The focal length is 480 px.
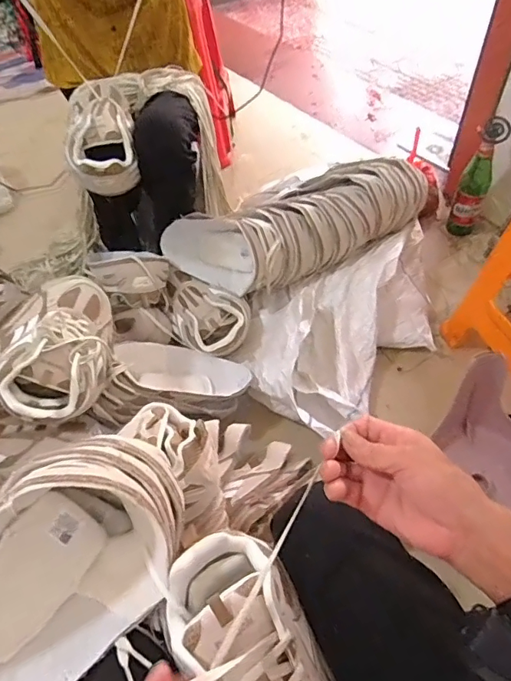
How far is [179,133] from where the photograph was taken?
962mm

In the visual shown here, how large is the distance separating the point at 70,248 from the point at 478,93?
45.01 inches

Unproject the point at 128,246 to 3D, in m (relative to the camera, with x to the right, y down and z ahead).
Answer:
(-0.326, -0.242, 1.225)

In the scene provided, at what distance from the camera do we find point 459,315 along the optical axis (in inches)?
41.12

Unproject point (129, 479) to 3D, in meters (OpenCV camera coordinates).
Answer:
(-0.115, 0.127, 0.434)

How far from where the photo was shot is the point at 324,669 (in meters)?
0.401

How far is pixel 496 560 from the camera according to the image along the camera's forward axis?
306 mm

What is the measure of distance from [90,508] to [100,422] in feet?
1.336

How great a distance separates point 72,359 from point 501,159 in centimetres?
115.8

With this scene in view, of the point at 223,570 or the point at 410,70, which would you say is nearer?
the point at 223,570

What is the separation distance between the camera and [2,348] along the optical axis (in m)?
0.777

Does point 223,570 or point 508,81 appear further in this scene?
point 508,81

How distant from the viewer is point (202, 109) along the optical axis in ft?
3.574

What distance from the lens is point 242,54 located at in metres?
2.211

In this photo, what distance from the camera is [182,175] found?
102.8cm

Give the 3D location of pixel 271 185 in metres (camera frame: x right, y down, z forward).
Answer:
(0.046, -0.428, 1.319)

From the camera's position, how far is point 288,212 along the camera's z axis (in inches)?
40.33

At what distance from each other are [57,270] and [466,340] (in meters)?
1.057

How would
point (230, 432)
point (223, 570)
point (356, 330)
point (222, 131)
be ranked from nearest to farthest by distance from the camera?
point (223, 570), point (230, 432), point (356, 330), point (222, 131)

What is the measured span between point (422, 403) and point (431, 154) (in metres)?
0.990

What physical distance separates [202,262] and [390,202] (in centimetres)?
44.7

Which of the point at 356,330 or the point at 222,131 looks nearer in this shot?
the point at 356,330

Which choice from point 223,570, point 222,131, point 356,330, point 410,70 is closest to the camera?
point 223,570
